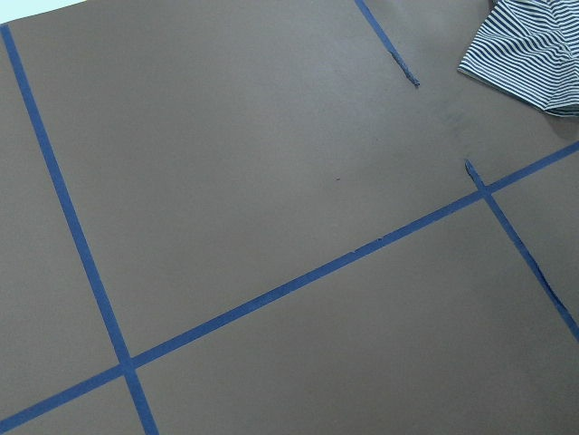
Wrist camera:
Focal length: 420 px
<question>please estimate depth for the surface at column 368, row 70
Use mm. No need to be exact. Reply in plain English.</question>
<answer>The depth at the surface at column 368, row 70 is 501 mm.</answer>
<question>Is it the surface at column 64, row 183 or the surface at column 270, row 66 that's farther from the camera? Reply in plain English.</question>
<answer>From the camera's viewpoint, the farther of the surface at column 64, row 183 and the surface at column 270, row 66 is the surface at column 270, row 66.</answer>
<question>Tell me the distance between the camera and the surface at column 197, row 254. Use mm. No need to be exact. Reply in plain English.</question>
<answer>From the viewpoint of this photo, the surface at column 197, row 254 is 409 mm away.</answer>
<question>depth from camera for the surface at column 47, row 103
Use mm. No need to be exact. Reply in plain English.</question>
<answer>In camera coordinates, the surface at column 47, row 103 has a depth of 442 mm.</answer>
<question>What is the depth value of the surface at column 291, row 236? Use mm. No need to be exact. Reply in plain English.</question>
<answer>From the lens, the surface at column 291, row 236 is about 425 mm away.</answer>
<question>I want to know how far the surface at column 291, row 236 is from the surface at column 365, row 371. Use mm. No need to be exact. Reply in plain English.</question>
<answer>In the real scene, the surface at column 291, row 236 and the surface at column 365, row 371 are separated by 146 mm, point to point.</answer>
<question>Tell me how far into the scene the surface at column 365, row 371 sits, measured from the camera. Use mm. No need to be exact. Reply in plain English.</question>
<answer>In this image, the depth of the surface at column 365, row 371 is roughly 392 mm.</answer>
